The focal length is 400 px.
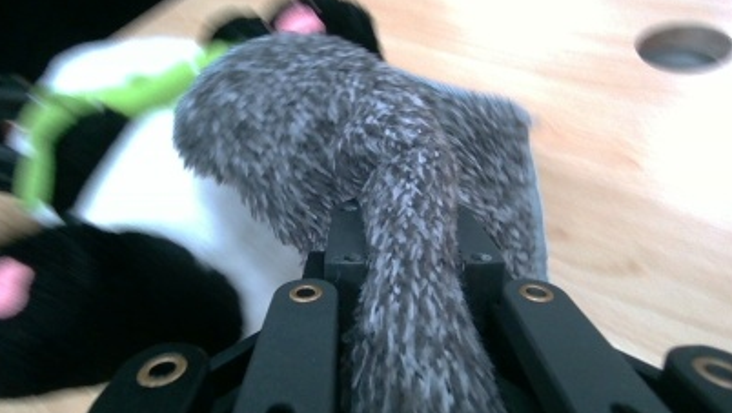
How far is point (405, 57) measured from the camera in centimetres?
32.1

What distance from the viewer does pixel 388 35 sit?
13.65 inches

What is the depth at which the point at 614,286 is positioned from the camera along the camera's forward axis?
17.7 centimetres

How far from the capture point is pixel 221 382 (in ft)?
0.212

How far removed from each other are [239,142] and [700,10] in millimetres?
325

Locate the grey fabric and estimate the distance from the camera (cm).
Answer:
(381,171), 9.3 cm

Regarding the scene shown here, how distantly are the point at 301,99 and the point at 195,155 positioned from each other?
37 millimetres

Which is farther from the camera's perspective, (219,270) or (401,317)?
(219,270)

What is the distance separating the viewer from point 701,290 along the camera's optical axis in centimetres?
16.7

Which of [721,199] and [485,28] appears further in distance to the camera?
[485,28]

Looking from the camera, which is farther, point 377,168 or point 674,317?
point 674,317

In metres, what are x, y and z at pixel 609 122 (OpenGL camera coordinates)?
(0.143, 0.049, -0.231)

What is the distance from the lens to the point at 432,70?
302 millimetres

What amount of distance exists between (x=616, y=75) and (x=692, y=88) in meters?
0.040

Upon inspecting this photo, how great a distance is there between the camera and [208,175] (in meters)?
0.121

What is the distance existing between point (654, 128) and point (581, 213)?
0.073 meters

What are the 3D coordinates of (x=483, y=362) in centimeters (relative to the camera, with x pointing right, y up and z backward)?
(2.0, -2.6, -6.6)

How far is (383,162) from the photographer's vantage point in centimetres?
9.4
